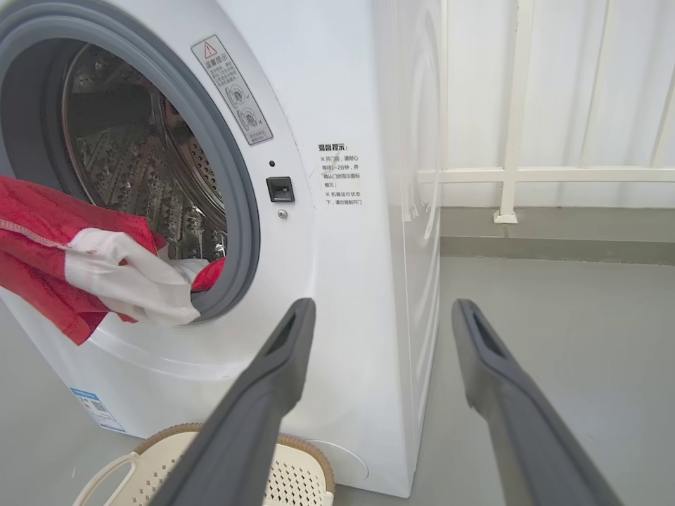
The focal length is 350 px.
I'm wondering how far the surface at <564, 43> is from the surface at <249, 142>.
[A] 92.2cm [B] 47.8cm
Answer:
[A]
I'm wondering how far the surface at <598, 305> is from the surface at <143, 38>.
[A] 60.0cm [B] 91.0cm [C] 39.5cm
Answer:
[B]
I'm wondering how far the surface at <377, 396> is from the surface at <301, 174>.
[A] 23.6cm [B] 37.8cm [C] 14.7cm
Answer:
[A]
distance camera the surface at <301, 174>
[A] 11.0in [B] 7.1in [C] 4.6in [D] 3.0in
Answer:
[A]
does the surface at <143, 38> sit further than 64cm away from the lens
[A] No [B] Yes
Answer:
[A]
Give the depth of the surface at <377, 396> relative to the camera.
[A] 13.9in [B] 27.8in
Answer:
[A]
